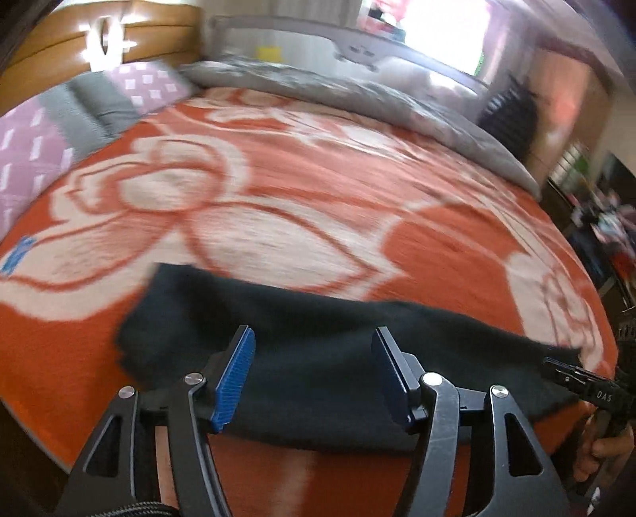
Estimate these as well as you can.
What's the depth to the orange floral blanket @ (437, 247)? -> about 42.6 centimeters
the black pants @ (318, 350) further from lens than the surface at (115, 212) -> no
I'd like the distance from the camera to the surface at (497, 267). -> about 43.0 centimeters
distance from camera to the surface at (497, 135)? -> about 157.2 centimeters
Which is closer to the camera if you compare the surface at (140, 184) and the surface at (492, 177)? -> the surface at (140, 184)
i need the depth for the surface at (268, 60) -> about 117.0 centimeters
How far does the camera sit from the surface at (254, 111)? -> about 74.7 centimeters
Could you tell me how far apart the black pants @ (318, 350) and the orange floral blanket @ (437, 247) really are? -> about 32.4 centimeters
